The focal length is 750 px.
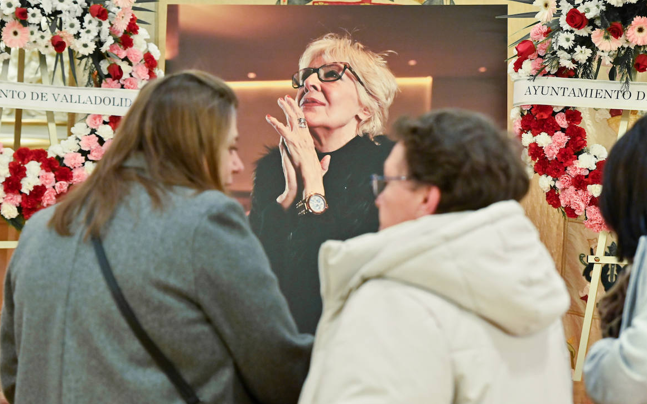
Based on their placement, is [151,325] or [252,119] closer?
[151,325]

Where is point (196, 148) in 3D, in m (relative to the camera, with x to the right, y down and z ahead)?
(-0.26, -0.11, 1.55)

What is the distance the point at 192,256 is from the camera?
4.74ft

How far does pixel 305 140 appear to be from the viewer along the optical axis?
4.87 metres

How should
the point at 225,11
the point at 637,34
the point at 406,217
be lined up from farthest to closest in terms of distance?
the point at 225,11 > the point at 637,34 > the point at 406,217

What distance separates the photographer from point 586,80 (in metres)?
4.14

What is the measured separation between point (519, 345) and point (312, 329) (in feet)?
11.1

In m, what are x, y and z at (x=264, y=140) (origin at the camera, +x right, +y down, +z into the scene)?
(-0.38, -0.40, 4.89)

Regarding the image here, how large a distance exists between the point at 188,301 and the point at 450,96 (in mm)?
3694

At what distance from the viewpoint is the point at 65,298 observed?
149 cm

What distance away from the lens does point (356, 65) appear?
16.1ft

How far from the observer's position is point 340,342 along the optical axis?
123 centimetres

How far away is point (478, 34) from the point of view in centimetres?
484

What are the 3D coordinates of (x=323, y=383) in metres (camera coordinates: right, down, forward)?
(0.00, 0.30, 1.24)

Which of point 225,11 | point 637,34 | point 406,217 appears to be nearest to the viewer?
point 406,217

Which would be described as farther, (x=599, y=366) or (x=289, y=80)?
(x=289, y=80)

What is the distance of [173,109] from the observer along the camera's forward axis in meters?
1.55

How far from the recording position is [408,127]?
4.44ft

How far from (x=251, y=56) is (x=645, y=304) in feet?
12.3

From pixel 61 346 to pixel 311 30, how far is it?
3723 mm

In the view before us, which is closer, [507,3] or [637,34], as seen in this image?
[637,34]

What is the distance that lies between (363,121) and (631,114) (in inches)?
64.1

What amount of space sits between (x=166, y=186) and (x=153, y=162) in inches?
2.3
